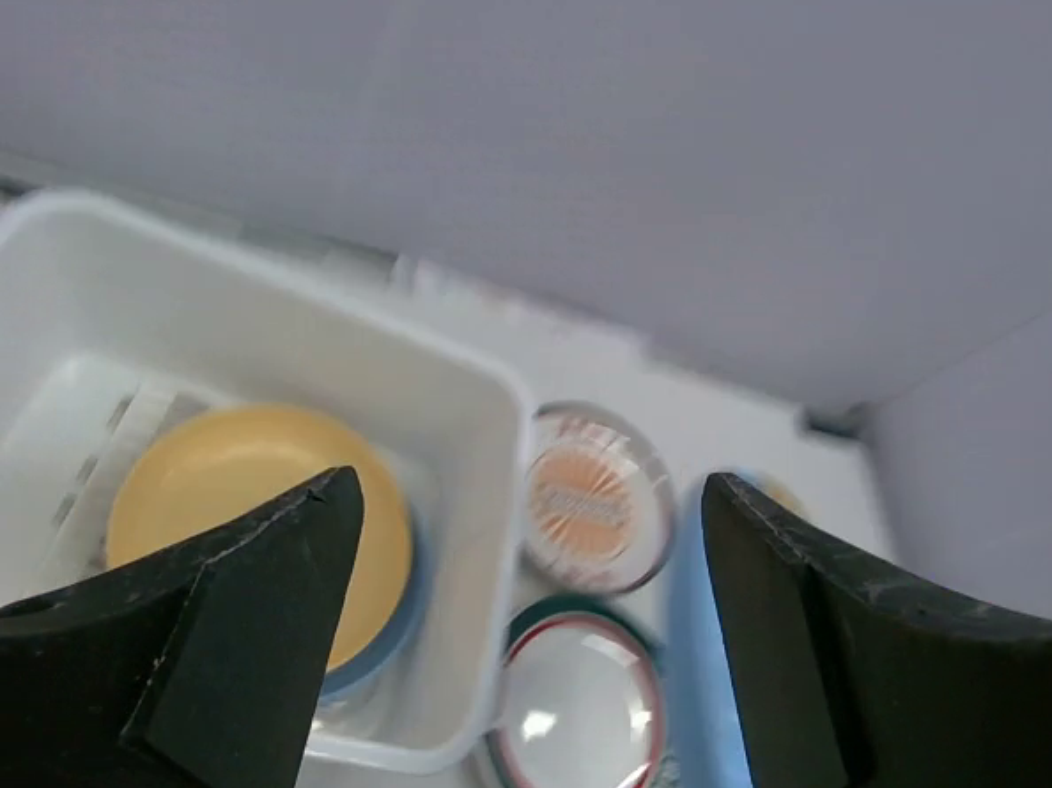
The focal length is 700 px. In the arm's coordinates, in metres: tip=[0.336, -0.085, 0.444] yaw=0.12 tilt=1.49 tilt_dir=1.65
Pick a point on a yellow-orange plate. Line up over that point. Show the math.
Yellow-orange plate: at (231, 459)
Spot straight below the gripper: (235, 745)
Error right in the image ≈ -0.053 m
Error up in the image ≈ 0.184 m
Image right, in the arm's axes = (cos(yaw), sin(yaw)) = (cos(0.12), sin(0.12)) = (0.993, 0.120)
Image up, in the arm's axes = (-sin(yaw), cos(yaw)) = (-0.120, 0.993)
Move = error right · image right + error up · image up = -0.053 · (0.993, 0.120) + 0.184 · (-0.120, 0.993) = (-0.075, 0.176) m
Target = tip + move = (0.336, -0.085) + (-0.075, 0.176) = (0.261, 0.091) m
Distance to move = √((-0.075)² + 0.176²) = 0.191 m
Already lined up (within 0.02 m)? 0.191 ≥ 0.02, so no
